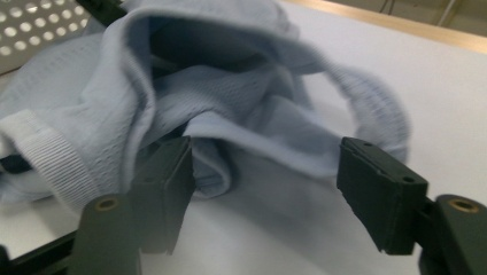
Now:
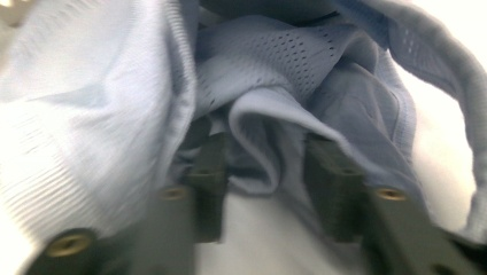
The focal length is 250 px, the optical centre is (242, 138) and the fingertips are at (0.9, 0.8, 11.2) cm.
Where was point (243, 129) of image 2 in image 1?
[195, 144]
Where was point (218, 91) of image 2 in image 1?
[168, 117]
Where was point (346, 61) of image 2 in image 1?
[268, 94]
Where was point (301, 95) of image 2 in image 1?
[237, 119]
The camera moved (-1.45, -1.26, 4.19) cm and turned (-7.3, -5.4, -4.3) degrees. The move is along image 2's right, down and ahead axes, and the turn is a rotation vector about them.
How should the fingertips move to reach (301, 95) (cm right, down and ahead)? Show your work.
Match in image 1: (237, 119)
Lens distortion: small
Corrected for the turn = (237, 119) rotated by (7.3, 5.4, 4.3) degrees = (263, 87)
Shift in x = 263 - 301 = -38 px
Pixels from centre = 263 - 242 = 21 px
Depth = (focal length * move right - pixels from centre * move ahead) / shift = (250 * (-1.45) - 21 * 4.19) / (-38) = (-362.5 - 87.99) / (-38) = -450.49 / (-38) = 11.9 cm
Right of the camera = (x - centre x) * depth / focal length = (301 - 242) * 11.9 / 250 = 2.8 cm
Down from the camera = (y - centre y) * depth / focal length = (95 - 138) * 11.9 / 250 = -2.0 cm
From the fingertips = (right, down, depth) - fingertips = (2.8, -2.0, 11.9) - (0.9, 0.8, 11.2) = (1.9, -2.8, 0.7) cm
Between the fingers? no
